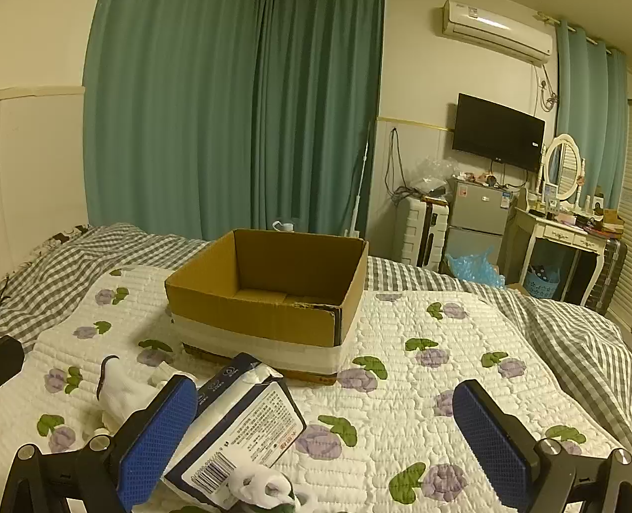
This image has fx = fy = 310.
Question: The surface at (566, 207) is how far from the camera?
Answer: 171.5 cm.

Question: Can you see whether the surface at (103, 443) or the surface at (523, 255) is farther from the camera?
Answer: The surface at (523, 255).

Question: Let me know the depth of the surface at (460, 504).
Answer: 18.1 cm.

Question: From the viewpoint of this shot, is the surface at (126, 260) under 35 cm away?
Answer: No.

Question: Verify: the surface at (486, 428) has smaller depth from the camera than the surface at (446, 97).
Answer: Yes.

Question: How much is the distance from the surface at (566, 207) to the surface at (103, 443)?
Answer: 257.2 cm.

